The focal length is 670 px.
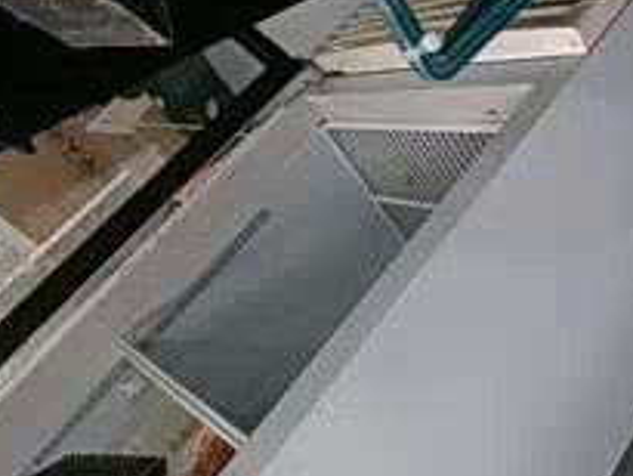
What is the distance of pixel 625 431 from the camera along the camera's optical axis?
0.797m

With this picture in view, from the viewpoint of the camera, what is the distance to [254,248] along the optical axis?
1.078 metres

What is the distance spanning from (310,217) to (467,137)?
36.0 cm

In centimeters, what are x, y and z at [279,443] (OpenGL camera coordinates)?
(-2.6, -15.8, -52.2)

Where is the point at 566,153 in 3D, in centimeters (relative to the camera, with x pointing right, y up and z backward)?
(25.9, 8.8, -66.3)

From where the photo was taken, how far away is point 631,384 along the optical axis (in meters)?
0.789

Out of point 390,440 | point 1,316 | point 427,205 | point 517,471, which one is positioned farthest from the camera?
point 427,205

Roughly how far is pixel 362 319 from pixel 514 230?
0.180 meters

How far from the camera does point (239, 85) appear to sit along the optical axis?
3.523ft

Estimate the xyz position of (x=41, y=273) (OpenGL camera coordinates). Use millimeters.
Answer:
(-365, -49, -972)

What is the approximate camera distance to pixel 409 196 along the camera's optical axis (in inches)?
42.85

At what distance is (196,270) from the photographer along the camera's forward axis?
1.031 metres

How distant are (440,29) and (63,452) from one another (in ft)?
2.474

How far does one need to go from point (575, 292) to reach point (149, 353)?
0.615m

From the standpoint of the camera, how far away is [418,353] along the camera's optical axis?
582 mm

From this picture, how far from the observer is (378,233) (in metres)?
1.208

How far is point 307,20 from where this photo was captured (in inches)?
56.65

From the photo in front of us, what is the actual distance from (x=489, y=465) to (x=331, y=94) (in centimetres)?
60.3

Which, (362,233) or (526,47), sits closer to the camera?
(526,47)

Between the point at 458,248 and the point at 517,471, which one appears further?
the point at 517,471

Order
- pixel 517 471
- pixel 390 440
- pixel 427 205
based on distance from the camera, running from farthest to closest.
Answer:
pixel 427 205
pixel 517 471
pixel 390 440

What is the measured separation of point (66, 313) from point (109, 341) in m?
0.070

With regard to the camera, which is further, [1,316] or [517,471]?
[1,316]
